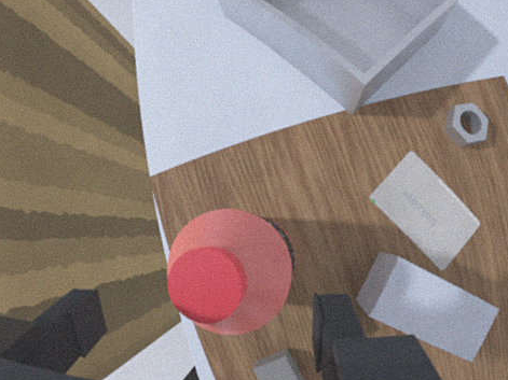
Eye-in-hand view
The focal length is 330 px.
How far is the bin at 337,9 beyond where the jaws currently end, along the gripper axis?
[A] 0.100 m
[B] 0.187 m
B
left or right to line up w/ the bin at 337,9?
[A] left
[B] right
B
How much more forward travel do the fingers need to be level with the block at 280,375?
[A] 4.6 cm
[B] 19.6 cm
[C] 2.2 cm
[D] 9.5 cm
D
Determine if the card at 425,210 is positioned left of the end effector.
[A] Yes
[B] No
B
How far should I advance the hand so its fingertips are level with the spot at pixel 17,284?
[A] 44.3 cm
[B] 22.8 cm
B
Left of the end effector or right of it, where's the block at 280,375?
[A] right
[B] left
A
